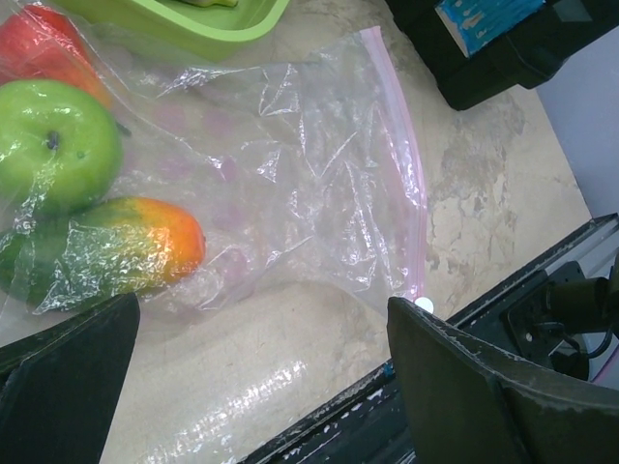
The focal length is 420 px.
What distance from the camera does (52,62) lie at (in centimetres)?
23.7

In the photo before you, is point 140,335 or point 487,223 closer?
point 140,335

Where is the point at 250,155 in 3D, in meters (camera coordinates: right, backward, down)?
(-0.052, -0.359, -0.066)

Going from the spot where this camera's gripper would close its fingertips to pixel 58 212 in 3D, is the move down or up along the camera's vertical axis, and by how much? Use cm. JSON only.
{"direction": "up", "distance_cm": 3.6}

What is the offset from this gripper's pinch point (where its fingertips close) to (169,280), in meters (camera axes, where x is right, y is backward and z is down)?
(-0.069, -0.103, 0.005)

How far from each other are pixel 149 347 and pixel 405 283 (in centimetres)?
19.2

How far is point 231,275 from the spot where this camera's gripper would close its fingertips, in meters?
0.18

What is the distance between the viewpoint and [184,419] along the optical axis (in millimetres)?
277

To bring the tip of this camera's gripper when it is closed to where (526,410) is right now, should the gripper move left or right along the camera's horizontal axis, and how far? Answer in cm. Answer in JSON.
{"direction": "right", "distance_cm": 5.1}

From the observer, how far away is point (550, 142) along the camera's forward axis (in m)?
0.68

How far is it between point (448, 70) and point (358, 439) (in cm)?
42.6

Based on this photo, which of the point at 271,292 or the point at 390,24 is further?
the point at 390,24

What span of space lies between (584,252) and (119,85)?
656 millimetres

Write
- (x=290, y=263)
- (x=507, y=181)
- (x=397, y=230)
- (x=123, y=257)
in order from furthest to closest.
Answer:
(x=507, y=181) > (x=290, y=263) > (x=397, y=230) > (x=123, y=257)

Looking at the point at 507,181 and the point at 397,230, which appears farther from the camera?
the point at 507,181

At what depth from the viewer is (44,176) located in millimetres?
206

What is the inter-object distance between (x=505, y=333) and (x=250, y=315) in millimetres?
318

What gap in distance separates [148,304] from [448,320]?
1.007 feet

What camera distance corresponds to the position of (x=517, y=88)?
2.184 feet

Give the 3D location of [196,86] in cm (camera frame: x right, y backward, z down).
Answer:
(-9.5, -34.5, -12.2)

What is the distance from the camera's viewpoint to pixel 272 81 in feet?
0.90

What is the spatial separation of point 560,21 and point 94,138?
1.425 feet

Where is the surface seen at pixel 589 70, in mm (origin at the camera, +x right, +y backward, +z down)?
(444, -690, -258)

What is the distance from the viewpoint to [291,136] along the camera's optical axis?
29.0 cm

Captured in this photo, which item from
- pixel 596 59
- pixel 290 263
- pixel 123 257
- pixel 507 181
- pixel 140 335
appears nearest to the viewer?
pixel 123 257

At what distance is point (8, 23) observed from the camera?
22.8 cm

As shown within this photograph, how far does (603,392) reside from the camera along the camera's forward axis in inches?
2.79
